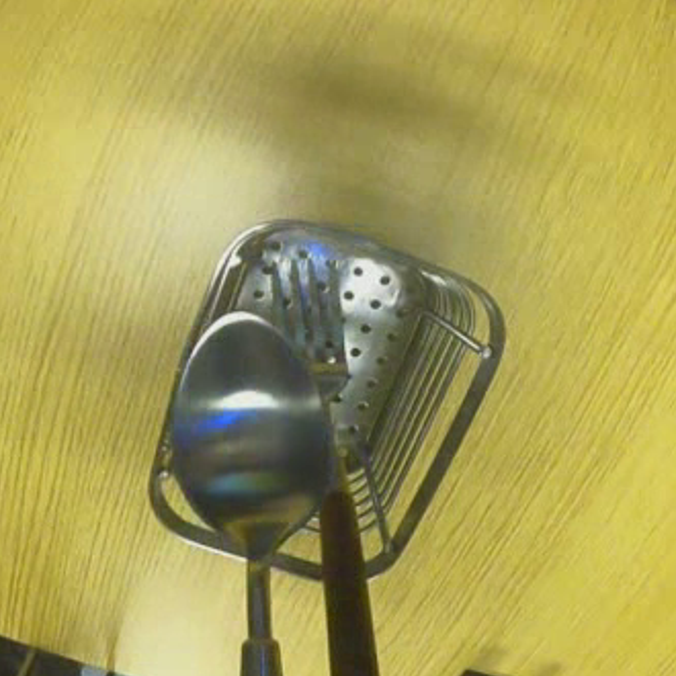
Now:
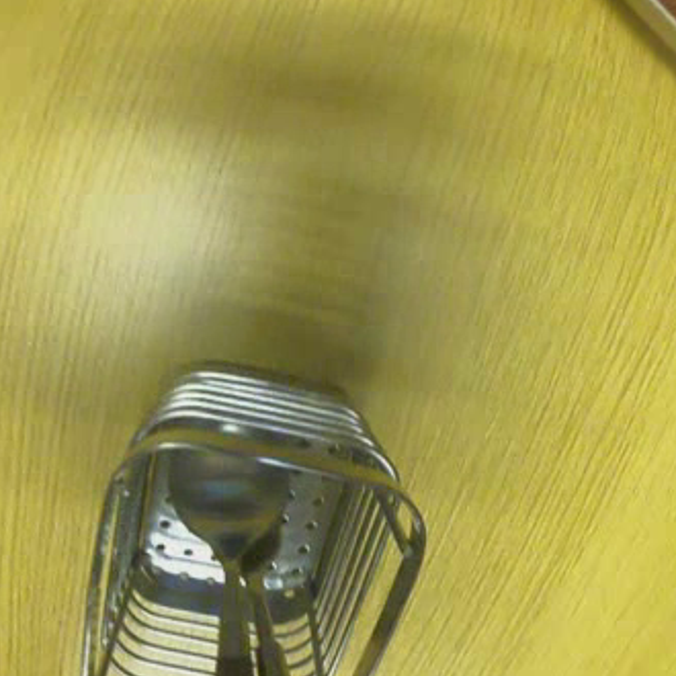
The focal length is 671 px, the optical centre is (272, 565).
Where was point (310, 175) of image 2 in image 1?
[393, 100]
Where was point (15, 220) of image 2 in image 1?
[131, 93]
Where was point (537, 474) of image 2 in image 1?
[584, 371]
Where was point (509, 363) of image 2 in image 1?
[565, 263]
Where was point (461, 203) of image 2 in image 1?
[533, 122]
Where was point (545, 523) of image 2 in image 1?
[588, 421]
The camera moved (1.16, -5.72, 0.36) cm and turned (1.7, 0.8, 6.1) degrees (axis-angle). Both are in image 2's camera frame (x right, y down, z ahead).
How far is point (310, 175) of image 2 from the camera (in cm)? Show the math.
Same point in image 1: (393, 100)
Lens distortion: too large to triangulate
Estimated depth ≈ 18.9 cm
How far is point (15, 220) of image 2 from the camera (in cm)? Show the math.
Same point in image 1: (131, 93)
Lens distortion: too large to triangulate
Estimated depth ≈ 19.5 cm
